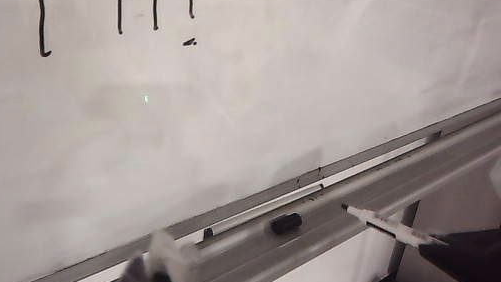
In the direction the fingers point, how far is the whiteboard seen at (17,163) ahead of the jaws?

Roughly 182 mm.

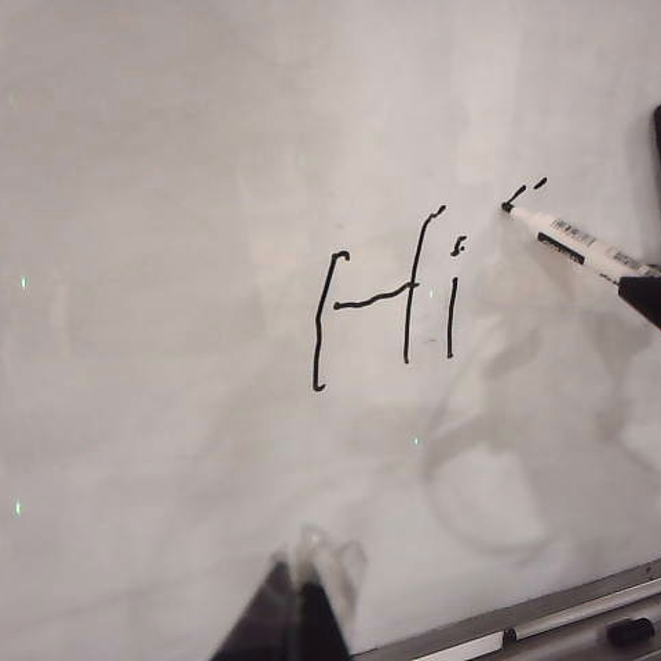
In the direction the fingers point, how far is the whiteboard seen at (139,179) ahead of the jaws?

Roughly 201 mm.

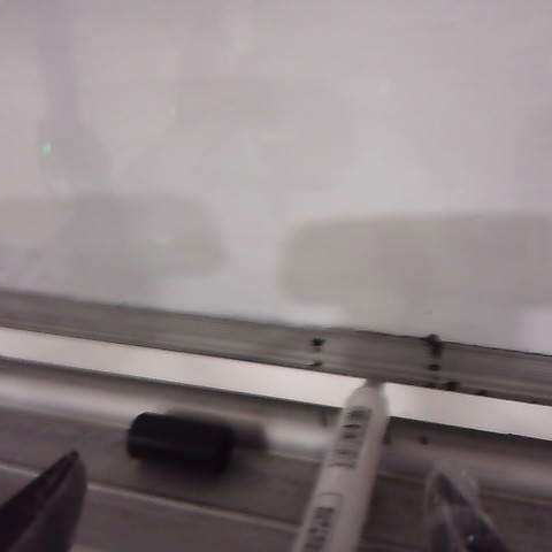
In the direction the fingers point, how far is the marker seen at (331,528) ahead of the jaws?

Roughly 18 mm.

